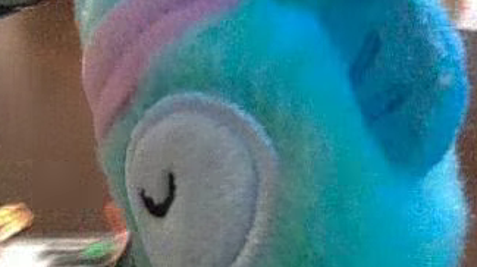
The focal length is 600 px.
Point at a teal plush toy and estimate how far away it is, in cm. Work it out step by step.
Pixel: (276, 85)
Edge pixels: (101, 152), (463, 72)
Size in the image = sqrt((463 - 101)**2 + (152 - 72)**2) = 371 px
True size ~ 4.0 cm
Depth = focal length * true size / size in the image = 600 * 4.0 / 371 = 6.5 cm
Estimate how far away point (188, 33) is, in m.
0.06
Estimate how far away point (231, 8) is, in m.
0.06
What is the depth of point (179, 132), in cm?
6.2
